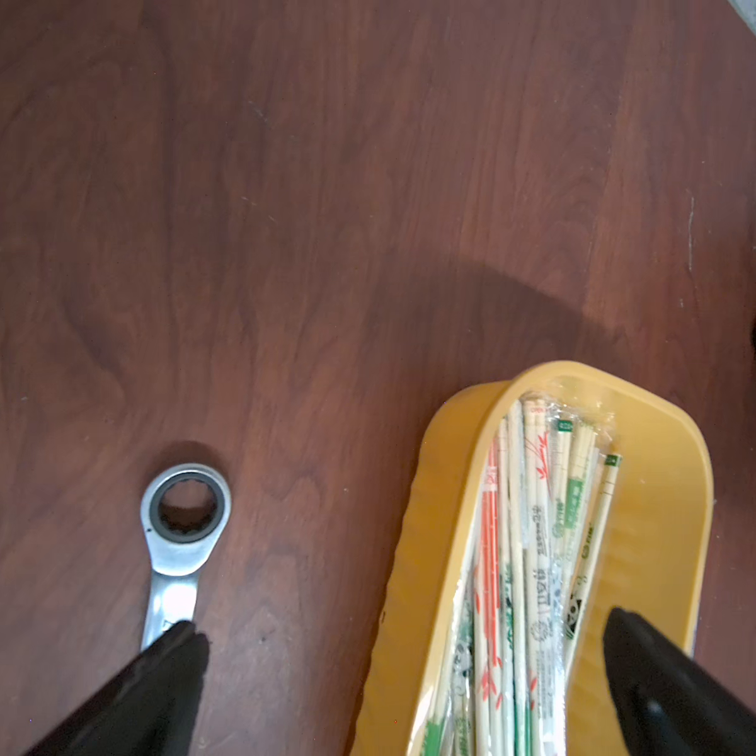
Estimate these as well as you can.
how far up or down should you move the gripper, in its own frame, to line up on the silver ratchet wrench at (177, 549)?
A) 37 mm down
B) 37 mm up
A)
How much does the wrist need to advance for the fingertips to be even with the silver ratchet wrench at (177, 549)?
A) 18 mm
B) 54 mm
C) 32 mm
B)
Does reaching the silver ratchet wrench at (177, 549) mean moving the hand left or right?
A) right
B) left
B)
